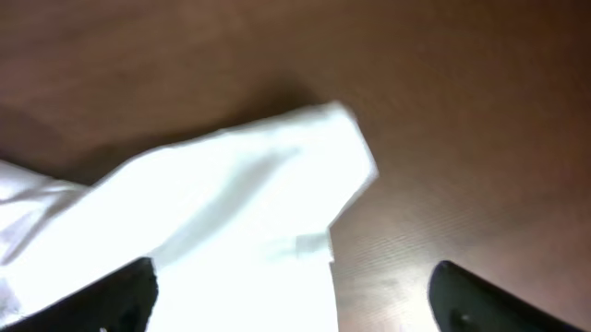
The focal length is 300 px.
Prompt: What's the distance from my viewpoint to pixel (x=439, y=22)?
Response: roughly 11.3 inches

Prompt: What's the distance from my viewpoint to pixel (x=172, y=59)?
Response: roughly 10.2 inches

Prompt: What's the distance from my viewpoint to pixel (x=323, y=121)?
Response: roughly 10.4 inches

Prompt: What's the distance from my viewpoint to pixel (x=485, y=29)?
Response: roughly 11.6 inches

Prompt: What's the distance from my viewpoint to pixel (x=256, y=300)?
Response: roughly 10.9 inches

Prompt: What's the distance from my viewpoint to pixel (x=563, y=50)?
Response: roughly 12.0 inches

